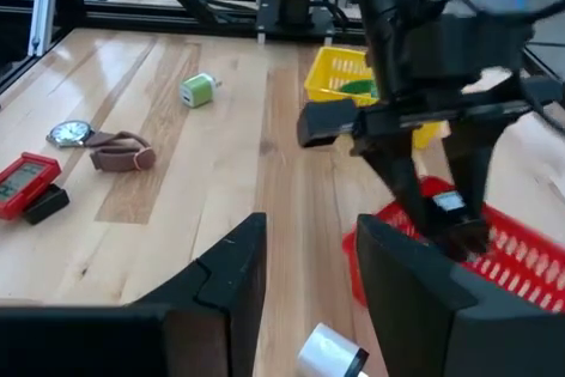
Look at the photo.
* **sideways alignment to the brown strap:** 6.2 in left
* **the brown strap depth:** 14.2 in
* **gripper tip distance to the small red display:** 11.8 in
